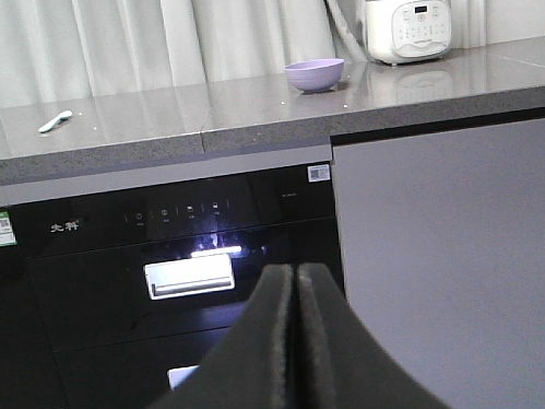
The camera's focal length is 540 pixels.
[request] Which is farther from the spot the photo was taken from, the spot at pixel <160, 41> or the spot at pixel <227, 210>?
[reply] The spot at pixel <160, 41>.
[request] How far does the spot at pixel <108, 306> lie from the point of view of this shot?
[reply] About 43.4 in.
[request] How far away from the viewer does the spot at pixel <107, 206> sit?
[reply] About 40.3 in.
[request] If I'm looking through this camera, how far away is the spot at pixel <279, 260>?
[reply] About 42.2 in.
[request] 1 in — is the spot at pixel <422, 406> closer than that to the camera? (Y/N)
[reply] N.
